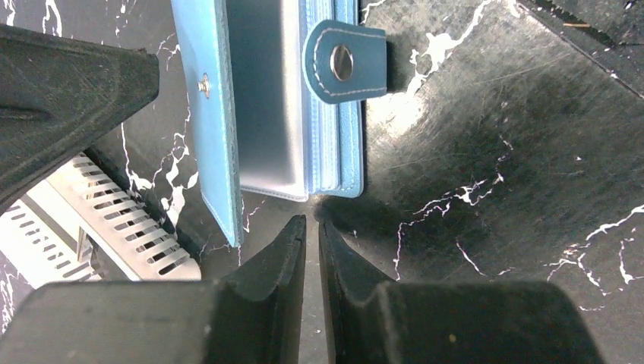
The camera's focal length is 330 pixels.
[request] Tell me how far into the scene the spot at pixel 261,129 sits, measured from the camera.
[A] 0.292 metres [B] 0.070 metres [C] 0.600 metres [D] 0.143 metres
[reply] D
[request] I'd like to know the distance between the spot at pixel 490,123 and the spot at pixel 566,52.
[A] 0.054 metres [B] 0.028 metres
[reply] B
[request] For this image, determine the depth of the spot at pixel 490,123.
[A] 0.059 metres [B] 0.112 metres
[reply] B
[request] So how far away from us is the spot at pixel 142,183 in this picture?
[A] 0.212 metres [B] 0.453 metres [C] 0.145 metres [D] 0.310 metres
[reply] A
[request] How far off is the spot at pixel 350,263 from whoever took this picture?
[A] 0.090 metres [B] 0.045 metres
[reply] A
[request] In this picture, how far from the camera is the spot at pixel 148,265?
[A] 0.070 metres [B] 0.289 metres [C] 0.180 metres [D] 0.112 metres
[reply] C
